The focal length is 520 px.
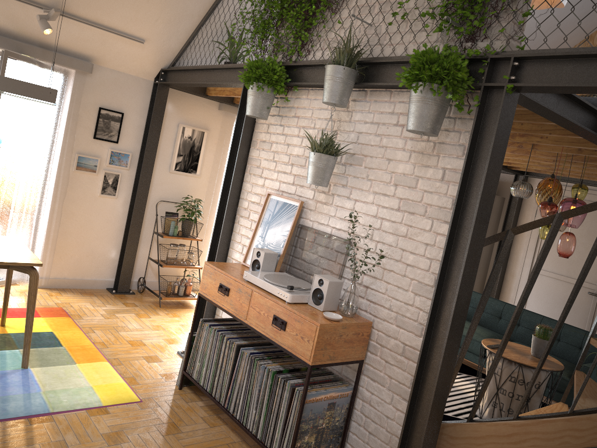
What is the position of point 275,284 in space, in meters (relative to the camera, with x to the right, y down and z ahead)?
(-0.14, 0.51, 3.20)

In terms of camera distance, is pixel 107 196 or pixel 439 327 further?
pixel 107 196

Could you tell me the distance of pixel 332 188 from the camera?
348cm

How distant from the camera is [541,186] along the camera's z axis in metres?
4.61

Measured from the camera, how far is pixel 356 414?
3.07m

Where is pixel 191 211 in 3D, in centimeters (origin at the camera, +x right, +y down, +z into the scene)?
(-124, 11, 600)

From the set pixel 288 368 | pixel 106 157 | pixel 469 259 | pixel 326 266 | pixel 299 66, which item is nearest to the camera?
pixel 469 259

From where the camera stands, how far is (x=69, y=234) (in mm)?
5438

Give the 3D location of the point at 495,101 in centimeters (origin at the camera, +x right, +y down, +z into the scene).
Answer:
(99, -51, 260)

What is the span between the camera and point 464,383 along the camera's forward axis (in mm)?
5213

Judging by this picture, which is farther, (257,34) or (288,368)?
(257,34)

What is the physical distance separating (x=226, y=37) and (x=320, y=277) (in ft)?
10.9

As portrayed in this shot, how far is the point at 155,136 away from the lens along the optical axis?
5.65m

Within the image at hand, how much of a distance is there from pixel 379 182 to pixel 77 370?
8.22 feet

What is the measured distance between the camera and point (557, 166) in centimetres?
575

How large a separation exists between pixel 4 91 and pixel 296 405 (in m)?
2.74

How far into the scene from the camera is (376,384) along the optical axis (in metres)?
2.99

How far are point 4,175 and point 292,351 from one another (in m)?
3.52

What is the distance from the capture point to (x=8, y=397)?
3143mm

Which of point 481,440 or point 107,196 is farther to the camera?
point 107,196

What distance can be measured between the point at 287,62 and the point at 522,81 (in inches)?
75.9

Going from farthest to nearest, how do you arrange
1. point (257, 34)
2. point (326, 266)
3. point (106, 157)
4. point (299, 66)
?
point (106, 157) → point (257, 34) → point (299, 66) → point (326, 266)

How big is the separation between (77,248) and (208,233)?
156cm
